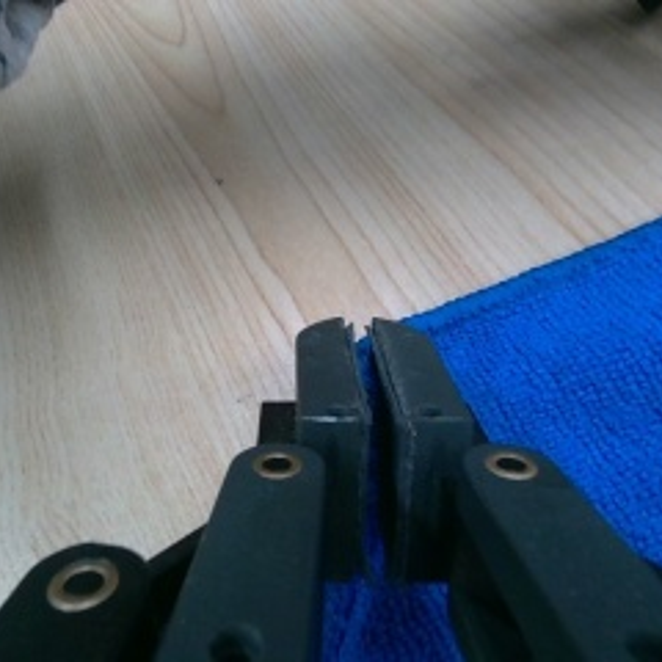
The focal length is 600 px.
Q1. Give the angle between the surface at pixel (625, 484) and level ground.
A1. 1 degree

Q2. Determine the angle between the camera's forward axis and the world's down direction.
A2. 32 degrees

